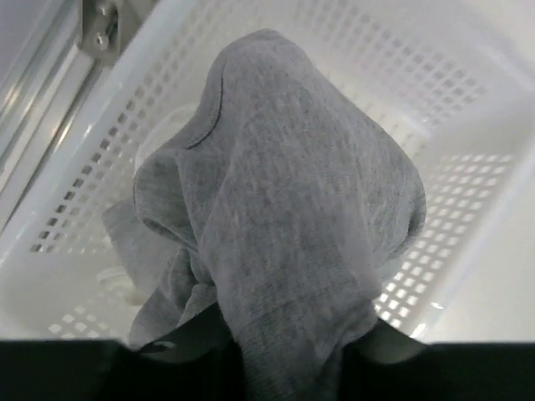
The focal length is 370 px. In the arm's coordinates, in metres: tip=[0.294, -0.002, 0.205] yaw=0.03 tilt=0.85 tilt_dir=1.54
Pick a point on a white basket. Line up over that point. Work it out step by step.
White basket: at (517, 160)
Going straight down, the gripper lands at: (289, 274)
Offset right in the picture: about 0.165 m
Offset up in the picture: about 0.063 m
Picture right, in the arm's axes = (cos(yaw), sin(yaw)) = (cos(0.03), sin(0.03)) = (1.000, 0.030)
Picture up, in the arm's axes = (-sin(yaw), cos(yaw)) = (-0.030, 1.000)
Move = offset right * picture right + offset up * picture up = 0.165 * (1.000, 0.030) + 0.063 * (-0.030, 1.000) = (0.163, 0.068) m
Target = tip + move = (0.294, -0.002) + (0.163, 0.068) = (0.457, 0.066) m
Length of the move = sqrt(0.163^2 + 0.068^2) = 0.177 m
Lined up to begin with (within 0.02 m)? 0.177 >= 0.02, so no
